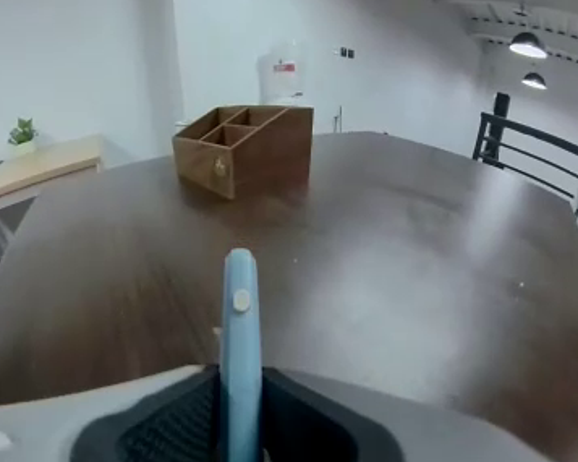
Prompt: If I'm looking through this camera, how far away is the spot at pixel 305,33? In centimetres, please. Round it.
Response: It's about 179 centimetres away.

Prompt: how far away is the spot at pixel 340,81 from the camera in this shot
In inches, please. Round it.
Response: Roughly 88 inches.

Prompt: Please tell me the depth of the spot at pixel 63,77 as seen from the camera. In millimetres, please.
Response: 964 millimetres or so.

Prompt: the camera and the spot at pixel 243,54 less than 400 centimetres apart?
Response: yes

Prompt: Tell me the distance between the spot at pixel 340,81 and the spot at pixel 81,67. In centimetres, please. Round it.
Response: Around 214 centimetres.

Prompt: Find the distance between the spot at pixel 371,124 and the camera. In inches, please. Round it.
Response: Close to 106 inches.

